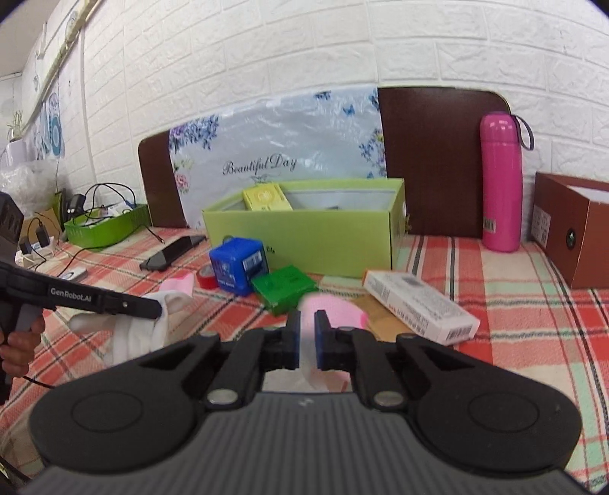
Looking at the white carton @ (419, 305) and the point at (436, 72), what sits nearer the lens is the white carton @ (419, 305).
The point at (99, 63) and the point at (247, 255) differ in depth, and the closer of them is the point at (247, 255).
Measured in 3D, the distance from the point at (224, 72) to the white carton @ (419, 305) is 56.2cm.
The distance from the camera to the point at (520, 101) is 31.2cm.
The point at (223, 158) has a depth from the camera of 55.2cm.
